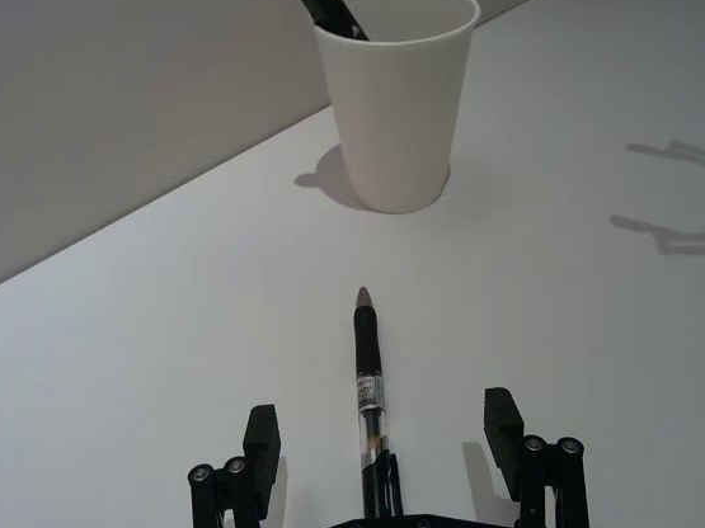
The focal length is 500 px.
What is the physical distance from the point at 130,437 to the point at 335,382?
0.093 metres

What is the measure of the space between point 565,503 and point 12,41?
30.9 centimetres

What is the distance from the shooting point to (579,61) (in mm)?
458

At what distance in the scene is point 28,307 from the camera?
28.2 centimetres

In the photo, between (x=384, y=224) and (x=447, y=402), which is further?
(x=384, y=224)

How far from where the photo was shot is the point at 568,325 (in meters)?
0.246

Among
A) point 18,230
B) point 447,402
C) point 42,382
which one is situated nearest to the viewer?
point 447,402

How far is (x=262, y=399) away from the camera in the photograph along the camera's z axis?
0.757 ft

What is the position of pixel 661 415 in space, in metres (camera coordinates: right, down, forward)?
(0.131, 0.064, 0.210)

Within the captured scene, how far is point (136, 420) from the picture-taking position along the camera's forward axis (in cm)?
22.7

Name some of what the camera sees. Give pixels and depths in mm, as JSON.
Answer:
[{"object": "pen", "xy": [369, 376], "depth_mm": 221}]

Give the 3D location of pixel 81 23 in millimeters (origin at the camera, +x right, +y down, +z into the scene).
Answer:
(-144, -128, 263)

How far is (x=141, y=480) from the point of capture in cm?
20.8

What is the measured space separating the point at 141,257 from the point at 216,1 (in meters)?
0.166

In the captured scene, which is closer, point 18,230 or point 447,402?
point 447,402

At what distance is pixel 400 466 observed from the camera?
0.670 feet

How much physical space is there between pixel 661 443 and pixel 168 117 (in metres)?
0.321

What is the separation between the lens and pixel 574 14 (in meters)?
0.539
